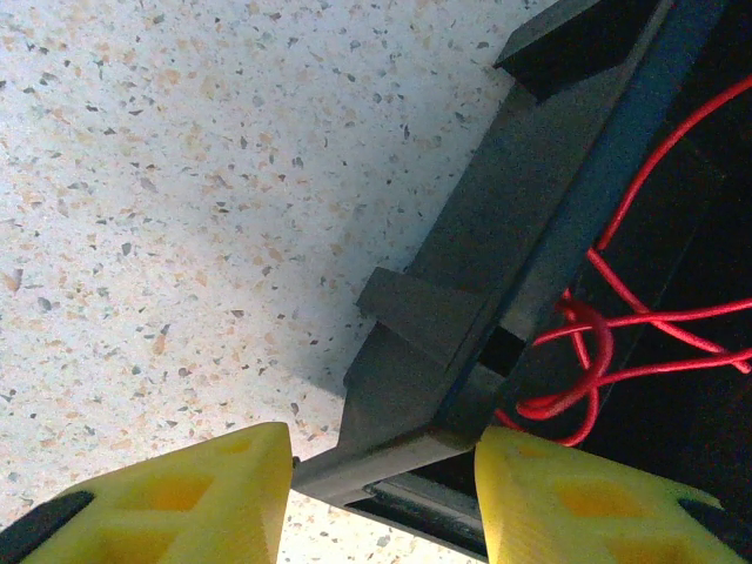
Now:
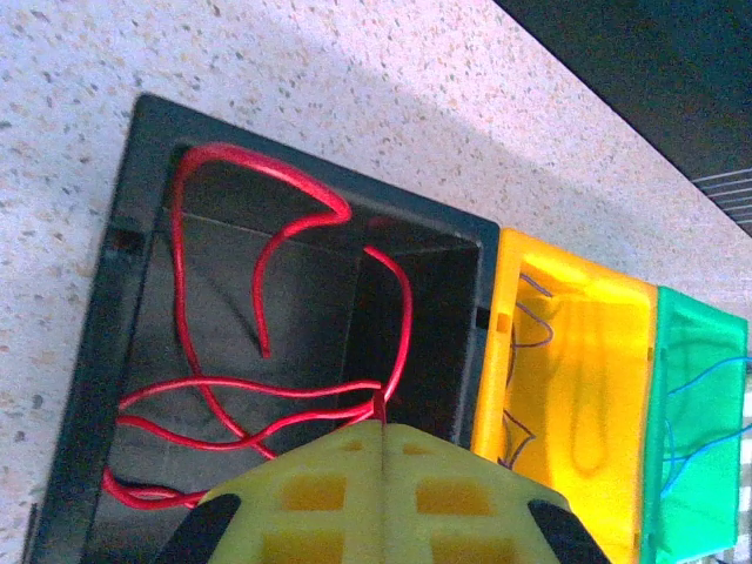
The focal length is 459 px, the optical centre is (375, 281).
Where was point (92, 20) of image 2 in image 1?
out of view
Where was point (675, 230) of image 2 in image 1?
out of view
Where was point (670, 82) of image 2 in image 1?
out of view
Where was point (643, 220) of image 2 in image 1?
out of view
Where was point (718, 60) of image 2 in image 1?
out of view
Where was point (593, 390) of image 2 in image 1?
out of view
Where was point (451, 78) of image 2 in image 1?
out of view
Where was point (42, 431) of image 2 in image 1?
hidden
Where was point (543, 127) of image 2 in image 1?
out of view
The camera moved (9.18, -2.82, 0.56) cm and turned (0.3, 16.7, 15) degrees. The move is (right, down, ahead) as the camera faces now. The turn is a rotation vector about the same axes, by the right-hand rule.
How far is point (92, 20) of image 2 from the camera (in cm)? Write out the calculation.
Match in image 1: out of view, so can't triangulate
Depth by eye ~ 16.2 cm
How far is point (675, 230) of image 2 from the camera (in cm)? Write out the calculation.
Match in image 1: out of view, so can't triangulate
Depth by eye ~ 40.7 cm
